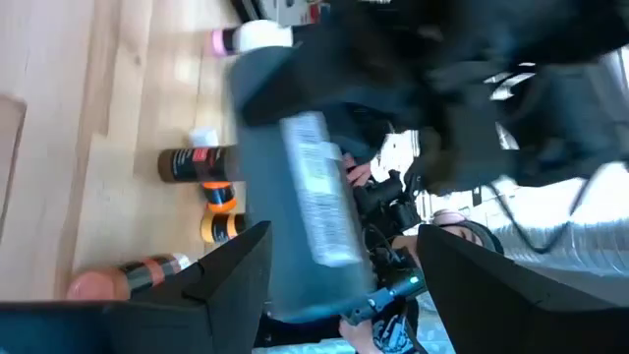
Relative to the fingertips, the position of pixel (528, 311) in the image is lower.
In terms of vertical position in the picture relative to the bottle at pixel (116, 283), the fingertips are further up.
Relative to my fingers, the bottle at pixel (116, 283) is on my left.
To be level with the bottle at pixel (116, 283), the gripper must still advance 2.4 in.
